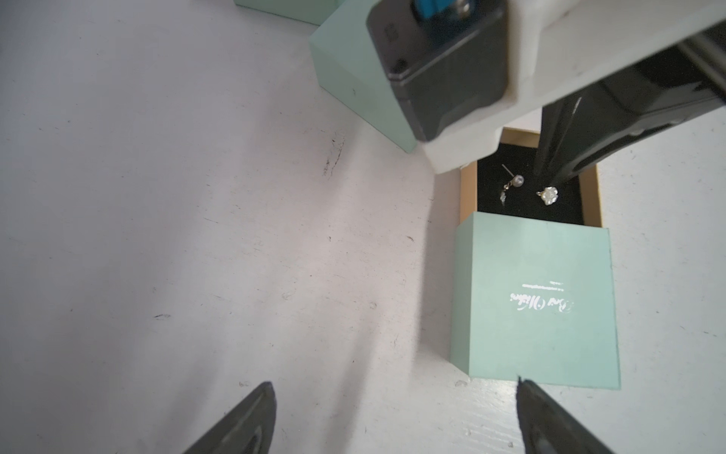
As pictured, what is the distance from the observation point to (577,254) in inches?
5.89

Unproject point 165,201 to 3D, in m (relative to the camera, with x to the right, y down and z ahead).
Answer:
(-0.145, -0.021, 0.176)

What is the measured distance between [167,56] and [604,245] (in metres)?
0.33

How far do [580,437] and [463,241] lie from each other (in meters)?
0.11

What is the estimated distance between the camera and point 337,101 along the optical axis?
0.650 ft

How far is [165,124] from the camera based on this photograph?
186 mm

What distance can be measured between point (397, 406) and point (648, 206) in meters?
0.24

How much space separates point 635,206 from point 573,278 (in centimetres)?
12.1

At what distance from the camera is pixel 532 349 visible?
137mm

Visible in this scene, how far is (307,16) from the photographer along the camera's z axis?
7.84 inches

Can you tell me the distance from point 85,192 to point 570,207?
341mm

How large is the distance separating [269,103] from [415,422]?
0.23 metres

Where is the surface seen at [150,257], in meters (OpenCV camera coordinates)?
(-0.149, 0.014, 0.169)

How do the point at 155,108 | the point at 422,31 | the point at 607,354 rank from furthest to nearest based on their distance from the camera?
the point at 155,108
the point at 607,354
the point at 422,31

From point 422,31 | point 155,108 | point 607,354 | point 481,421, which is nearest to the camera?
point 422,31

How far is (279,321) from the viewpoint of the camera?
16.7 centimetres

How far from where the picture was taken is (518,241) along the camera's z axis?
0.493 feet

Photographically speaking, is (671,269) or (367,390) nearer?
(367,390)

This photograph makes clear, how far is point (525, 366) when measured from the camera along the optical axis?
0.14 meters

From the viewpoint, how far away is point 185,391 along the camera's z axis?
156 millimetres

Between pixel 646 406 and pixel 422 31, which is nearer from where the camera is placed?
pixel 422 31

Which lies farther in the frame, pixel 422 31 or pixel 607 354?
pixel 607 354

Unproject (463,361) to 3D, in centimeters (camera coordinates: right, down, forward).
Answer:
(5.1, 6.9, 14.7)
